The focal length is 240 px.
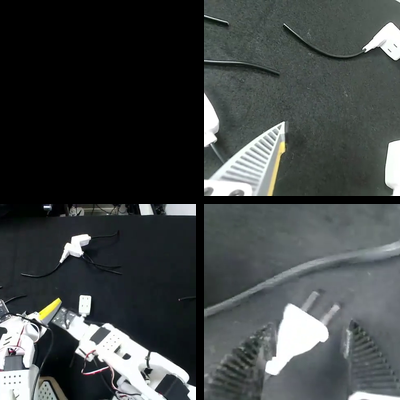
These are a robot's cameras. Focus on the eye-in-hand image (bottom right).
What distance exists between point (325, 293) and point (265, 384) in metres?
0.07

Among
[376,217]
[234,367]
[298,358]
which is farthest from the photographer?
[298,358]

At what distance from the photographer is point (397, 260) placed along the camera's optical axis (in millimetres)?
121

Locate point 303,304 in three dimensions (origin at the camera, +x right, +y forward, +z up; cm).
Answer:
(0.1, 12.6, -0.2)

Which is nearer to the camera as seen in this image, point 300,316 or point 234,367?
point 234,367

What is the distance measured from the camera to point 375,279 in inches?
4.88

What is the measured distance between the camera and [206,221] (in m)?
0.11

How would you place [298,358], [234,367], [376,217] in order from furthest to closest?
1. [298,358]
2. [376,217]
3. [234,367]

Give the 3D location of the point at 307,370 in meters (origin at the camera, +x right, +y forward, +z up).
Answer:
(0.003, 0.138, -0.039)

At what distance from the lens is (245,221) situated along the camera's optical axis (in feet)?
0.37

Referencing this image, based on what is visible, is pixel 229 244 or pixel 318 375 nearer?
pixel 229 244

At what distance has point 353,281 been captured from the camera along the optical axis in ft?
0.41

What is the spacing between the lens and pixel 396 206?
0.374 ft

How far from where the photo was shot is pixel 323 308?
12.7 centimetres

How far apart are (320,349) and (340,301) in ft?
0.10

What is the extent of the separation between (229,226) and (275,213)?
2.3cm

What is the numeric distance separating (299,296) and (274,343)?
2.8 centimetres

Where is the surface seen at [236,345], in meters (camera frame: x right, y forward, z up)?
(-0.037, 0.132, -0.025)

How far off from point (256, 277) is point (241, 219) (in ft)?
0.09

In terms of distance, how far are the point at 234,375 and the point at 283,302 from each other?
0.05 metres

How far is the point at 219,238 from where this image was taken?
0.12 metres

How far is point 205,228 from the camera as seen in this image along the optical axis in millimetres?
113
